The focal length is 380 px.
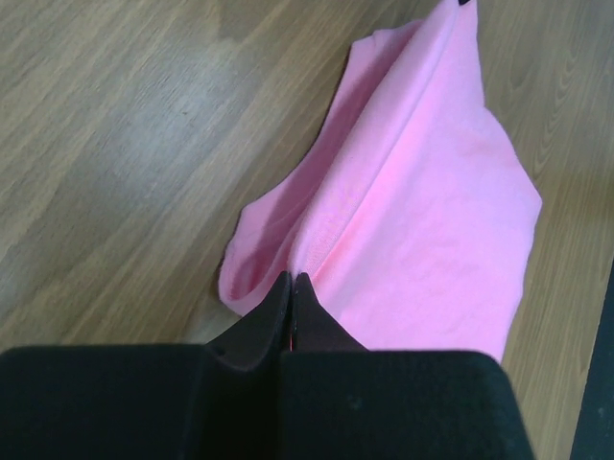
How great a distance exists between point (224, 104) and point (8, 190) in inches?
4.00

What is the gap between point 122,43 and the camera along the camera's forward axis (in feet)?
0.56

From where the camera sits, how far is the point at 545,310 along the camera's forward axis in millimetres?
357

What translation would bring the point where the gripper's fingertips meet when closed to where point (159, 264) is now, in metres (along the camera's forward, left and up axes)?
(0.024, 0.064, 0.003)

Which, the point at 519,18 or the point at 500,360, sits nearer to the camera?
the point at 500,360

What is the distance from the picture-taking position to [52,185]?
0.15 metres

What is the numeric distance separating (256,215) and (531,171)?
288 mm

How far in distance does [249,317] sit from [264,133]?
0.13m

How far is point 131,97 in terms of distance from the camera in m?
0.17

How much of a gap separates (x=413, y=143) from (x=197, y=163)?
14.1cm

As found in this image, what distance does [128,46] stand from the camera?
17.1 centimetres

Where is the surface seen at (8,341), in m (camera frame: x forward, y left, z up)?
(0.143, 0.116, -0.041)

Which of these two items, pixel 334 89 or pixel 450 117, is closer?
pixel 334 89

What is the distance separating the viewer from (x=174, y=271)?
6.98 inches

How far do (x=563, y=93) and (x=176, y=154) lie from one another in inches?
16.30

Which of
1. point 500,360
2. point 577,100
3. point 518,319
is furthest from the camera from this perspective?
point 577,100

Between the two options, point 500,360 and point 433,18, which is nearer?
point 433,18

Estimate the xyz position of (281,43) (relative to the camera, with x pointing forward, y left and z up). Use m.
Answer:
(0.215, 0.016, 0.110)

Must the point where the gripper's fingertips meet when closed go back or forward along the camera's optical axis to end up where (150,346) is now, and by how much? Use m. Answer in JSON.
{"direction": "back", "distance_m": 0.115}

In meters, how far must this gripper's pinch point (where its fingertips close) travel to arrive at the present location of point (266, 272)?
0.04

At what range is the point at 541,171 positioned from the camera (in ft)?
1.19

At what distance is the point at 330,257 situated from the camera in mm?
198

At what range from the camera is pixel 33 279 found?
14.8 cm

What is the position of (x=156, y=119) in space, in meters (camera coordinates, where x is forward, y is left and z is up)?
(0.177, 0.072, 0.055)

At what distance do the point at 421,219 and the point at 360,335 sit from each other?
0.292 feet

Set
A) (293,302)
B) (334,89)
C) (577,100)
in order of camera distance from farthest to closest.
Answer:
1. (577,100)
2. (334,89)
3. (293,302)

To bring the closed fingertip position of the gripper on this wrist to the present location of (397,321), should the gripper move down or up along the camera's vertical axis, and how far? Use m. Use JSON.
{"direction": "down", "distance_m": 0.038}
